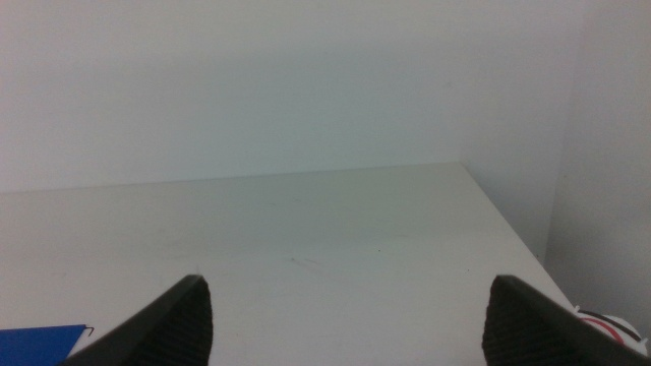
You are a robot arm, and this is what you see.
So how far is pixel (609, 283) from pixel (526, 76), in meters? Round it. 0.28 m
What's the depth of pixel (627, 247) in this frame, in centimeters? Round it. 54 cm
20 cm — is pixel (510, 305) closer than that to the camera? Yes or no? yes
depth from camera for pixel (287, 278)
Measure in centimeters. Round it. 44 cm
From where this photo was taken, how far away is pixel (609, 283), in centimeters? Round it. 57 cm
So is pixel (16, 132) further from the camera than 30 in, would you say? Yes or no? no
